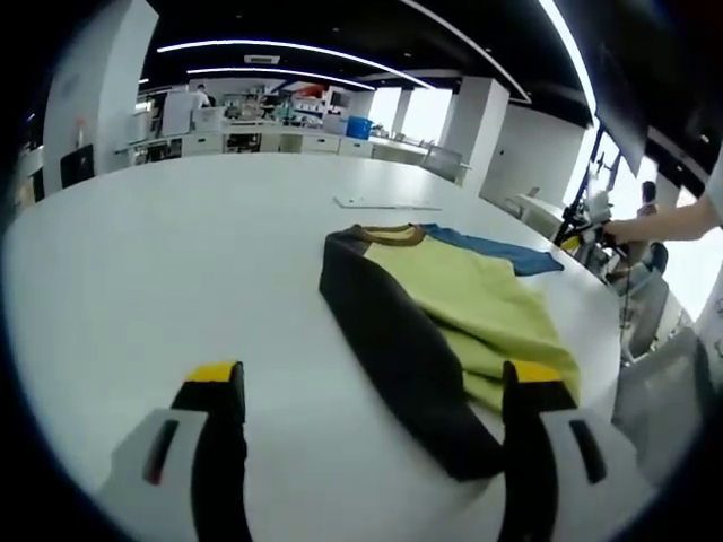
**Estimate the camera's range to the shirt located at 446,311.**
~22.8 cm

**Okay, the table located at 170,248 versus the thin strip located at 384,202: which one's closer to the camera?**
The table

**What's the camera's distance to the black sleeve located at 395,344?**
~18.6 cm

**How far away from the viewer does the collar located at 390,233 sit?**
~39.1 cm

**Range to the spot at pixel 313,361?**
~17.3 cm

